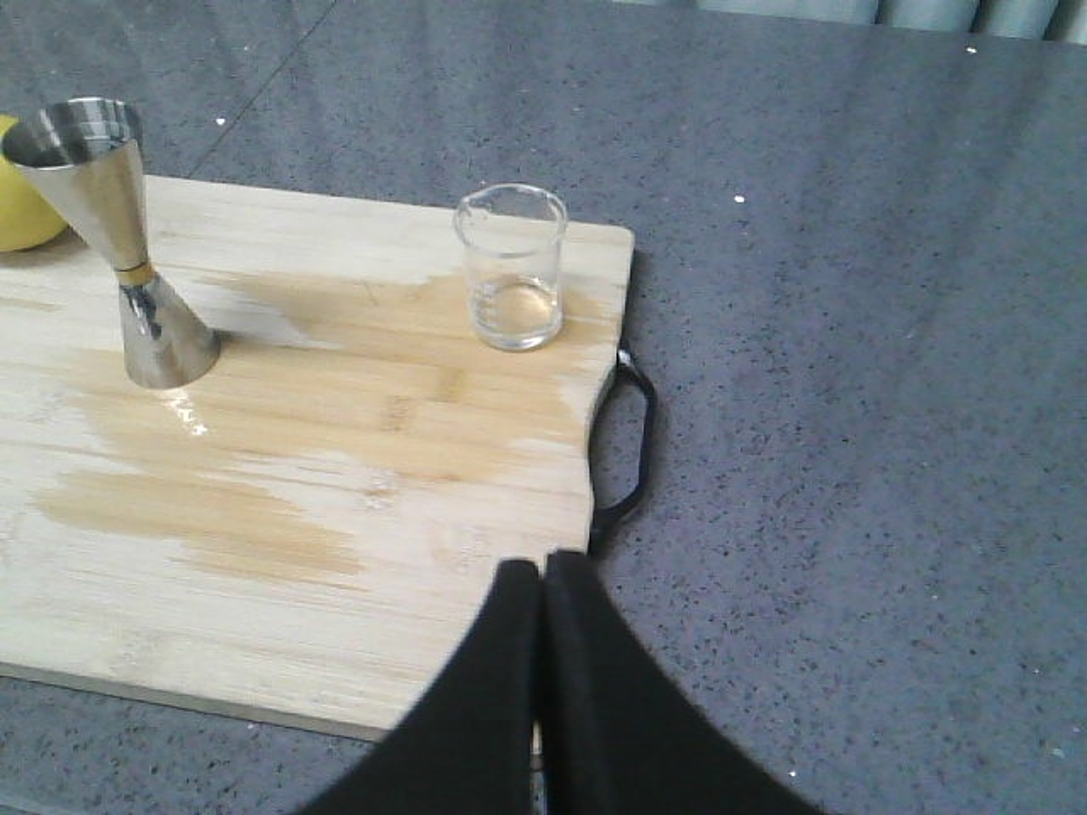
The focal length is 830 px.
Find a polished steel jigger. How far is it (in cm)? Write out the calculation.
Pixel: (123, 236)
Edge pixels: (51, 105), (206, 372)
Apparent size = sqrt((206 - 51)^2 + (372 - 105)^2) = 309 px
Actual size: about 12.2 cm
Distance = focal length * actual size / apparent size = 830 * 12.2 / 309 = 32.8 cm
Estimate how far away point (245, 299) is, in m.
0.41
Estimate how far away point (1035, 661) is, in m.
0.30
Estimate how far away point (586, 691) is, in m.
0.08
